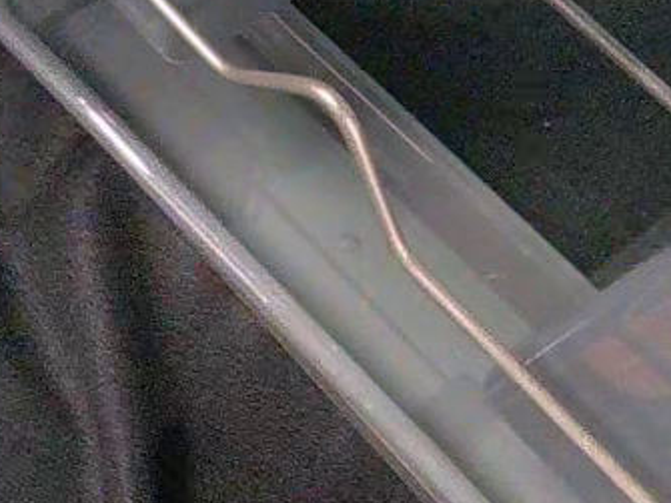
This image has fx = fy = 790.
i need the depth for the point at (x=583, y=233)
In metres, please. 0.238
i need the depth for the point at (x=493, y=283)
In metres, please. 0.216
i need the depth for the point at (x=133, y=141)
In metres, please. 0.196
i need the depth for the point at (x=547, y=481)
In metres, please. 0.190
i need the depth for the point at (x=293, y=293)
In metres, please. 0.200
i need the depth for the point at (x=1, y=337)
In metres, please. 0.190
